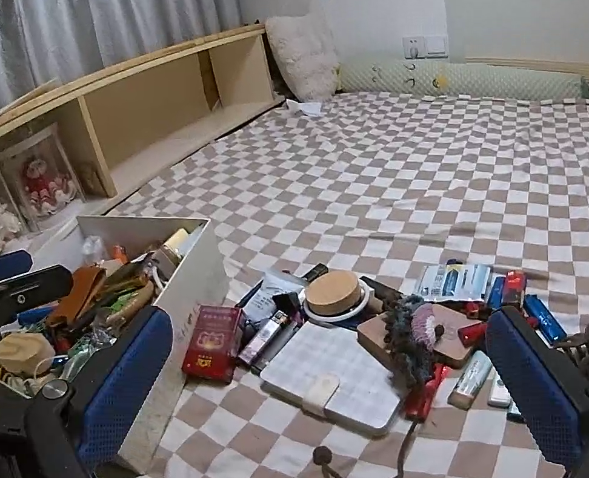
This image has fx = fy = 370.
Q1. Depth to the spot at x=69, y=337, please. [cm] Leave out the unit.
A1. 35.8

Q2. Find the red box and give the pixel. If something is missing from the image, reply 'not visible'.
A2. x=212, y=343

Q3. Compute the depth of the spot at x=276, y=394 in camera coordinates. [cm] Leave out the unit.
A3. 37.5

